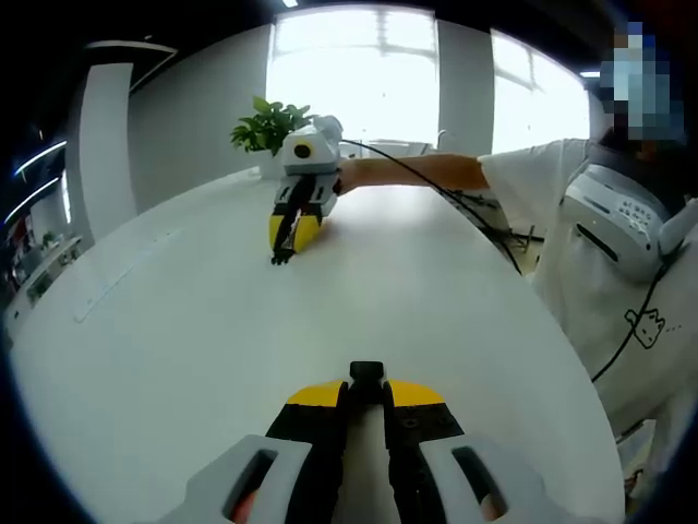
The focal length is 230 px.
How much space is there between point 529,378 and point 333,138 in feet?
1.159

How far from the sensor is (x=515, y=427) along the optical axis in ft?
0.312

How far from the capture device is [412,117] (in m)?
1.884

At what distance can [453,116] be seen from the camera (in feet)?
5.836

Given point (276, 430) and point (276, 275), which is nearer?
point (276, 430)

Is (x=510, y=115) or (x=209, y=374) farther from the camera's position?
(x=510, y=115)

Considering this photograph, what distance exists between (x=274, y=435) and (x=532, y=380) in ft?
0.560

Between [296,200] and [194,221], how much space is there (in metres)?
0.317

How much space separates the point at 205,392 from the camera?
4.57 inches

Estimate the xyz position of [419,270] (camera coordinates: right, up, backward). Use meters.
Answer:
(0.067, 0.004, -0.250)

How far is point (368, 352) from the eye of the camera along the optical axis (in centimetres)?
15.7

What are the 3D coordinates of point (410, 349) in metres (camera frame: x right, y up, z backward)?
(0.037, -0.055, -0.158)

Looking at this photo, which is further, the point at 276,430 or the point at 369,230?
the point at 369,230

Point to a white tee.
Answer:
(580, 286)

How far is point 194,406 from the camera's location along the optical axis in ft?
0.344

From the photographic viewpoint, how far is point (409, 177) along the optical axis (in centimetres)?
35.7

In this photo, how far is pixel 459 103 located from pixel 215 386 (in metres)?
2.628

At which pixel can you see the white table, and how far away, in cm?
(196, 328), 16.5 cm

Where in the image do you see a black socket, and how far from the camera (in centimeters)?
(366,372), 13.0 centimeters

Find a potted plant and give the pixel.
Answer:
(267,123)

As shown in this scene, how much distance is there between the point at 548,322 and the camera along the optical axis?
0.169 meters
